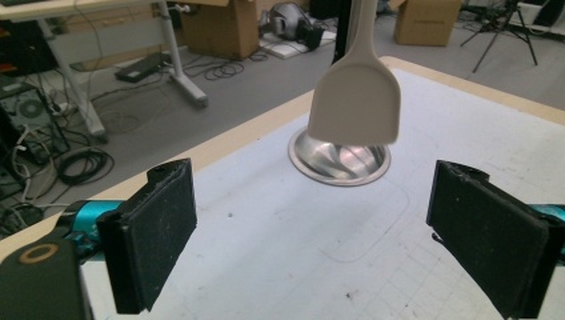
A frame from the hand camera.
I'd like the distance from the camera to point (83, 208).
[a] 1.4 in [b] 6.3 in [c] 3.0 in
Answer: c
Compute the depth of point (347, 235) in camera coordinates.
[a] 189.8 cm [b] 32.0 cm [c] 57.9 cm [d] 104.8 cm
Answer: b
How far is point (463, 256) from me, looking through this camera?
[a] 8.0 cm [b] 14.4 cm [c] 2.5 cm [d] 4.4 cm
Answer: a
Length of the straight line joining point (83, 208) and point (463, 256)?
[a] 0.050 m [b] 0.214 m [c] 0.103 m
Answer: c
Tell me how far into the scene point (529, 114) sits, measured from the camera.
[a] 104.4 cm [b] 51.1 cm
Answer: b
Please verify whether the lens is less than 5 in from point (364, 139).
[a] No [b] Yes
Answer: a
